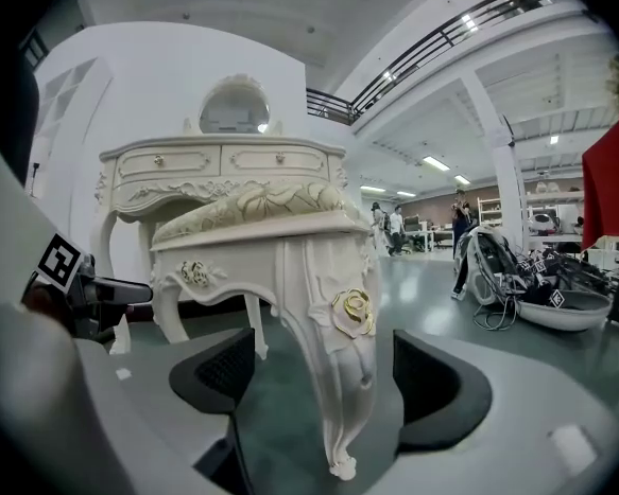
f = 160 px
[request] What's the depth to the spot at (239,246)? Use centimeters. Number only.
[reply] 11.9
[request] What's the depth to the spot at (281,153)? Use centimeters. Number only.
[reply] 51.5
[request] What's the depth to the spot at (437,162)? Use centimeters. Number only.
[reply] 301.1
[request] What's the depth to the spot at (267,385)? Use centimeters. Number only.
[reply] 34.7
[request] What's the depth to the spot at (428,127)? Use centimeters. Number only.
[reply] 218.2
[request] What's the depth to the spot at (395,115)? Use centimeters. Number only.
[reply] 194.1
